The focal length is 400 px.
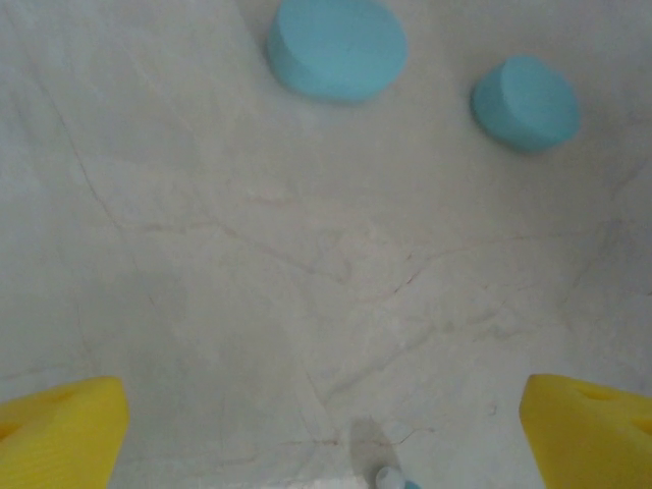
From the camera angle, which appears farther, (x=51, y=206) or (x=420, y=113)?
(x=420, y=113)

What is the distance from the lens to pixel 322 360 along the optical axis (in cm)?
16.9

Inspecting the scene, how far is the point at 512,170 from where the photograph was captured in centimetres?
22.9

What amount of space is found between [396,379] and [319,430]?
0.04m

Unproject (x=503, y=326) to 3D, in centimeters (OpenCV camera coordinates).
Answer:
(9.8, 4.3, 21.2)

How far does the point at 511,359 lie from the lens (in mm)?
212

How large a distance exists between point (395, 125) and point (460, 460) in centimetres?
16.6

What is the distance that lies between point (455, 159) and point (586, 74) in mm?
140

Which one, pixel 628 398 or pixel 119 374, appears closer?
pixel 628 398

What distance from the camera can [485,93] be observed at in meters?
0.21

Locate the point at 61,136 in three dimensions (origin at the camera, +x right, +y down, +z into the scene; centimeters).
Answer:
(-9.1, -3.9, 14.0)

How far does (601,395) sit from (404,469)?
0.427ft

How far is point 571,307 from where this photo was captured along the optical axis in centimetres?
23.5

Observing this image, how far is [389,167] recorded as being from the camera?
0.638 feet

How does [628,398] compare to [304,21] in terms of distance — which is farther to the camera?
[304,21]

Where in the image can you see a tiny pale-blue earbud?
(392, 479)

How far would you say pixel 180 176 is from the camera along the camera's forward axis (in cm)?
15.5

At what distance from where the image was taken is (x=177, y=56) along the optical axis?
0.524ft
